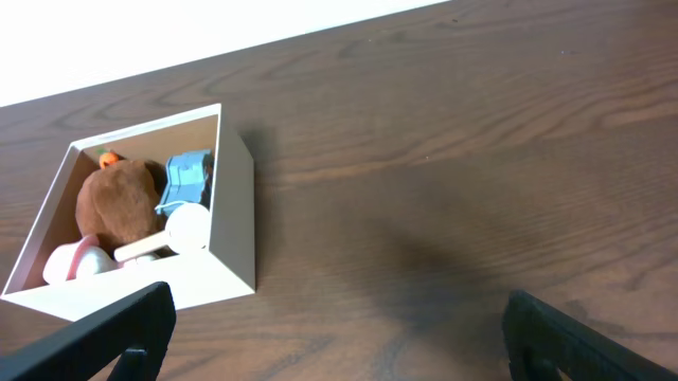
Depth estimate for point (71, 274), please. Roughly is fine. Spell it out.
Three hundred one millimetres.
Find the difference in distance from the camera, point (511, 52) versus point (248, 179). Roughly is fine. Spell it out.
Seventy-six millimetres.
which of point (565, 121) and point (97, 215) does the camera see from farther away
Point (565, 121).
